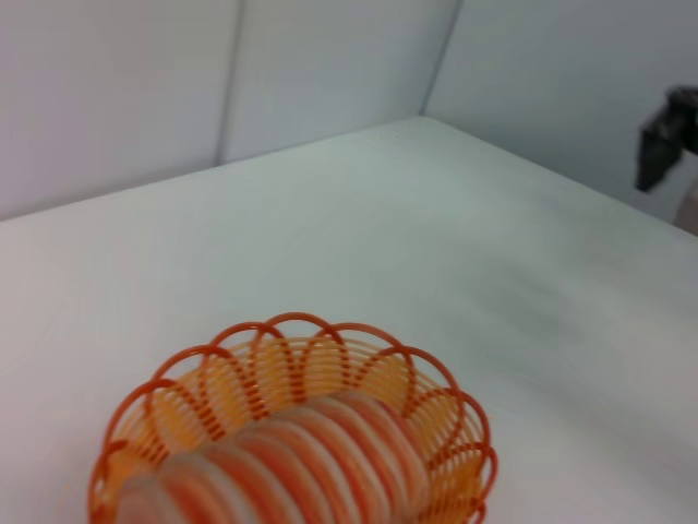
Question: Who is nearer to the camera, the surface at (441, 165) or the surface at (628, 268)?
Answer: surface at (628, 268)

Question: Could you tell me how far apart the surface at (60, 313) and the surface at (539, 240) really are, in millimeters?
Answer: 425

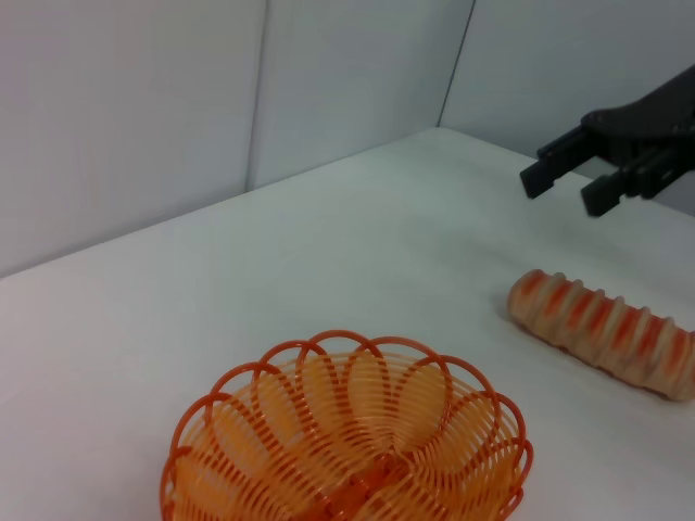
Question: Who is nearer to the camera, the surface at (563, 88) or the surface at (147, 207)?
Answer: surface at (147, 207)

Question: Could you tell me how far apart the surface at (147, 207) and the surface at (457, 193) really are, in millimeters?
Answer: 333

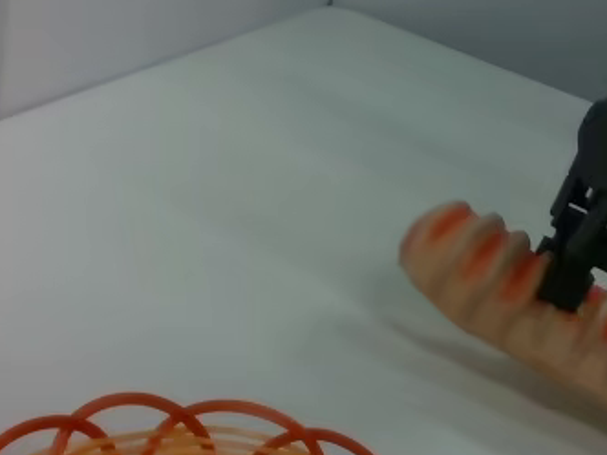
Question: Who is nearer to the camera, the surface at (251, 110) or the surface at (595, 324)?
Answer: surface at (595, 324)

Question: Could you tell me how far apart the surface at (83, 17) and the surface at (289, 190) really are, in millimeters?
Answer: 145

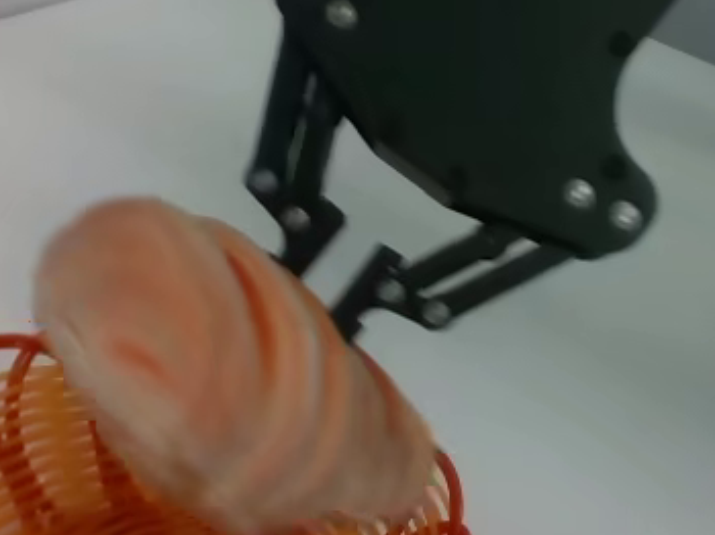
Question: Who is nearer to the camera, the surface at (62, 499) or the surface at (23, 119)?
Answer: surface at (62, 499)

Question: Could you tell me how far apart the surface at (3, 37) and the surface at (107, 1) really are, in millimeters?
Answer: 80

